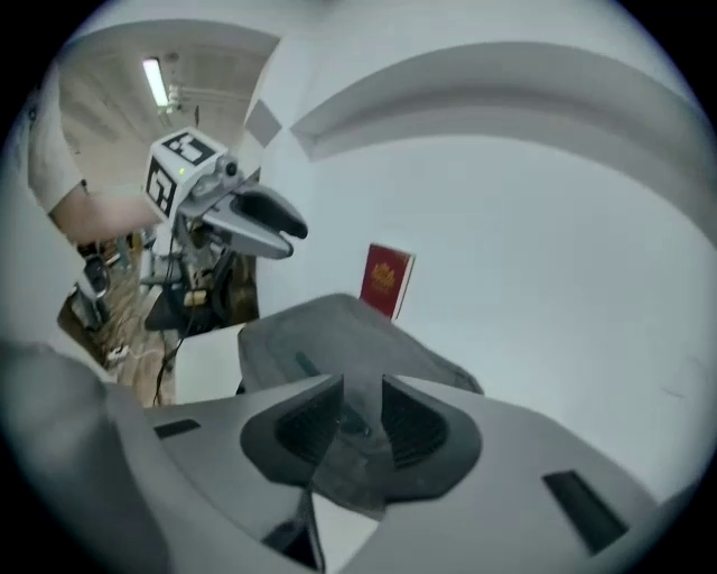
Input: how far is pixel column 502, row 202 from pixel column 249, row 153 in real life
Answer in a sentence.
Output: The distance of pixel column 249, row 153 from pixel column 502, row 202 is about 234.3 centimetres.
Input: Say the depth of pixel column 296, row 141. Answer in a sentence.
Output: The image puts pixel column 296, row 141 at a depth of 70.7 centimetres.
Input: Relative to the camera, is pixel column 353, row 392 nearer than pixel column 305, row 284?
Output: Yes
